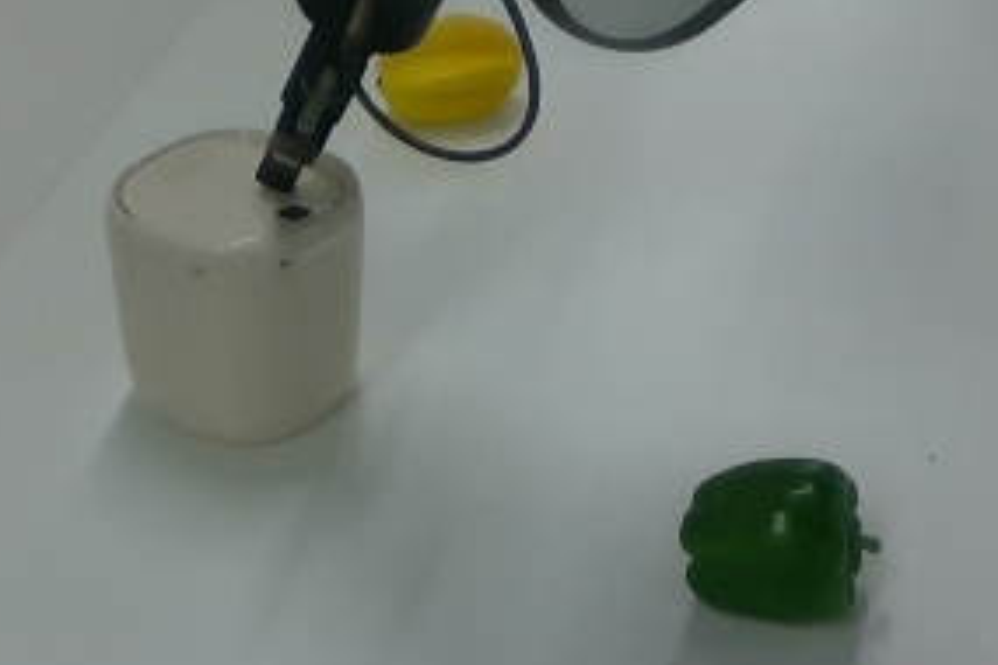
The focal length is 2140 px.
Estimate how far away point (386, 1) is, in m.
1.046
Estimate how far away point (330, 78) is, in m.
1.085
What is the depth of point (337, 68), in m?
1.081
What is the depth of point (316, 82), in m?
1.085
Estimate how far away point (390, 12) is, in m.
1.052
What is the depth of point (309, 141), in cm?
109.0
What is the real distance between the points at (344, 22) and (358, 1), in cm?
1.5
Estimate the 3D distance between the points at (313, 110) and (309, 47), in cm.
3.9
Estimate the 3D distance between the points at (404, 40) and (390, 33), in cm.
1.2
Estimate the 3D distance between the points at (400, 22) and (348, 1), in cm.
2.9
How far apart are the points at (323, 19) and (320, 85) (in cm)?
3.6
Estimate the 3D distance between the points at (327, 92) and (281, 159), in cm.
8.2
